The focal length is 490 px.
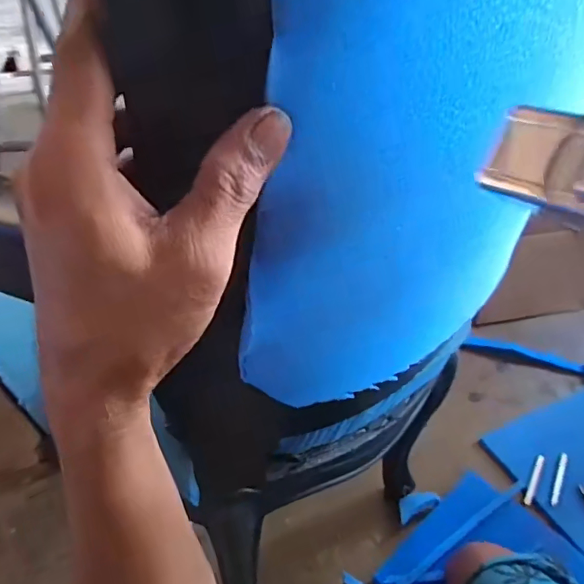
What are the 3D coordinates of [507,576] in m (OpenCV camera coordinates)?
(0.287, 0.381, 0.624)

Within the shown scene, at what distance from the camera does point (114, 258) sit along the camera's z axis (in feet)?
0.53

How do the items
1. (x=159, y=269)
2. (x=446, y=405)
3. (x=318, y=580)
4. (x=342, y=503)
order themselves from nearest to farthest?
(x=159, y=269) → (x=318, y=580) → (x=342, y=503) → (x=446, y=405)

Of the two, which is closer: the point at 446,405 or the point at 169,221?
the point at 169,221

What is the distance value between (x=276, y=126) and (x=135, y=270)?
2.71 inches

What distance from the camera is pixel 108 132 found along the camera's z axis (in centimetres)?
17.2

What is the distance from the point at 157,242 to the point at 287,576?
0.76m

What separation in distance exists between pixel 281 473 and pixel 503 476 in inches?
26.30

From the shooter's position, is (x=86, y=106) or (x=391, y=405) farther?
(x=391, y=405)

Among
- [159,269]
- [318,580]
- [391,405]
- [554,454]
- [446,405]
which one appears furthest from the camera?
[446,405]

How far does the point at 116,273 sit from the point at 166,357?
36 millimetres

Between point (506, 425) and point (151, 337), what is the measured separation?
97.7 centimetres

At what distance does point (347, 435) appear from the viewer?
1.548 ft

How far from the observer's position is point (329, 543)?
2.613ft

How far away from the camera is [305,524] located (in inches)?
31.82

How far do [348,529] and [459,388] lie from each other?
1.444 ft

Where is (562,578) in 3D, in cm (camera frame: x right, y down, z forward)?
(36.7, 39.1, 63.8)

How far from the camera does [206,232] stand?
0.17 metres

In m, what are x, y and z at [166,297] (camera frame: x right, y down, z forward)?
(-0.043, 0.003, 0.168)

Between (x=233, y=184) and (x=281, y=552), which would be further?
(x=281, y=552)

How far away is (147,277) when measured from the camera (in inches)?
6.49

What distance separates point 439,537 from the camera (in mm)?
806

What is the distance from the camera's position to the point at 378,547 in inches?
31.60
